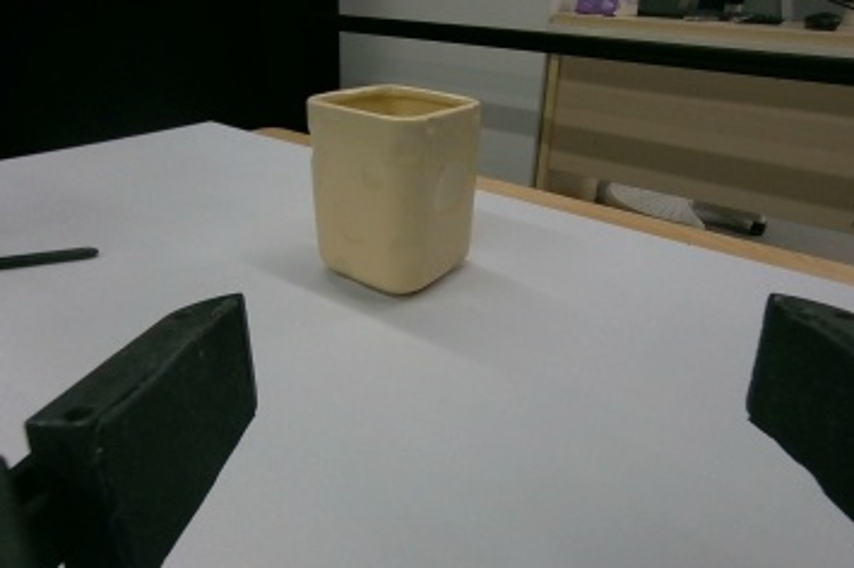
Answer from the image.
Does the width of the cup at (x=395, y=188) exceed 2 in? Yes
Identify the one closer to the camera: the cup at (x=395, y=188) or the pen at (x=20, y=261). cup
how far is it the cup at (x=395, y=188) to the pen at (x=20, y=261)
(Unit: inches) 10.1
